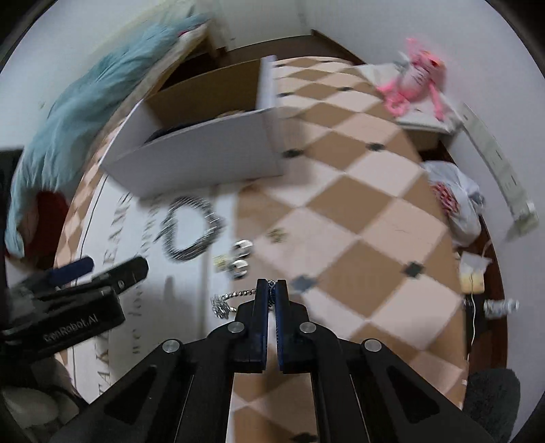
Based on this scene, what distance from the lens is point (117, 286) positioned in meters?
0.11

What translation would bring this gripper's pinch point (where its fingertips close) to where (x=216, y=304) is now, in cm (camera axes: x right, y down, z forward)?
(-4.2, 1.8, 1.9)

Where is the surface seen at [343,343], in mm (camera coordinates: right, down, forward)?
(29, 45, 72)

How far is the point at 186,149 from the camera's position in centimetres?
14.7

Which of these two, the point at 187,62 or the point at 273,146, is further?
the point at 187,62

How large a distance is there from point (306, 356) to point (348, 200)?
0.415 feet

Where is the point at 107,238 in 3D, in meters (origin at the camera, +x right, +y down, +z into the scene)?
(-0.205, 0.009, 0.205)

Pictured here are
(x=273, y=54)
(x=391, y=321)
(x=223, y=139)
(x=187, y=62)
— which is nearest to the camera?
(x=391, y=321)

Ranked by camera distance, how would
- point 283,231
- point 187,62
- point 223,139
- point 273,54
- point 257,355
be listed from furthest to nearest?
point 187,62, point 273,54, point 283,231, point 223,139, point 257,355

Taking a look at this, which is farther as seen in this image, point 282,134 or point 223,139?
point 282,134

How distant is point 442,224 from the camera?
131 mm

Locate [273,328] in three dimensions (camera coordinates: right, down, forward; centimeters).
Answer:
(0.1, 6.5, 13.2)

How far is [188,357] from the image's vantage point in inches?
2.55

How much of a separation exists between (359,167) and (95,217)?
344 mm

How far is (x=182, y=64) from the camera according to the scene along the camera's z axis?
1687 millimetres

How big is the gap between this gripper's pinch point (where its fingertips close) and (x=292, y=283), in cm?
2.0

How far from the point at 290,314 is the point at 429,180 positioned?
0.17 meters

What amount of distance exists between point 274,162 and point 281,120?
85 mm

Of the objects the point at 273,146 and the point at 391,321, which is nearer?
the point at 391,321

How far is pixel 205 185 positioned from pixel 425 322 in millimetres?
223

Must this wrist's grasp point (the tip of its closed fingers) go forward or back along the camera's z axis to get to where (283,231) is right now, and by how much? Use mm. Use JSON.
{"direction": "forward", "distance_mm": 31}

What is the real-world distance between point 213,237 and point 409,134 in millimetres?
682

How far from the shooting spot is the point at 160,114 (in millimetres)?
224

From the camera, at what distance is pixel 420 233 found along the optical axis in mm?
134

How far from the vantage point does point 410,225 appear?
13.9 cm

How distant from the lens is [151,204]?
8.14 inches

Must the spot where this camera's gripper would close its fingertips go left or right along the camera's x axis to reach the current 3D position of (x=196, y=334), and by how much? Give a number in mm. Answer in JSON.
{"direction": "left", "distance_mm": 59}
